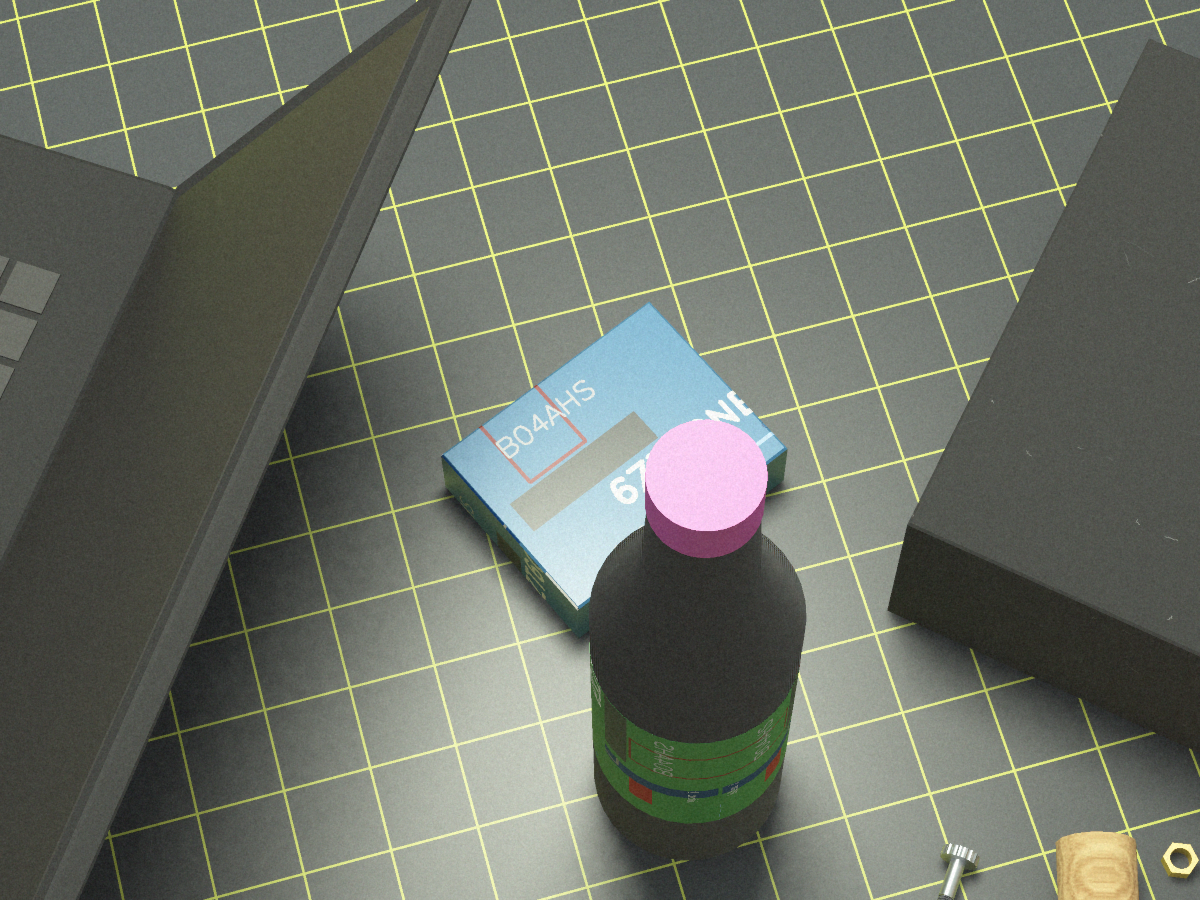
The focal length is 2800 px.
Q1. Work out which of the bottle seen at x=695, y=652 and the nut seen at x=1187, y=853 is closer to the camera.
A1. the bottle

Q2. Looking at this photo, what's the depth of the box seen at x=590, y=454?
A2. 91 centimeters

Q3. Distance of point x=734, y=505 from the lens?
A3. 68 centimeters

Q4. Order point x=473, y=843 and point x=683, y=710 by distance to the camera: which is closest?
A4. point x=683, y=710

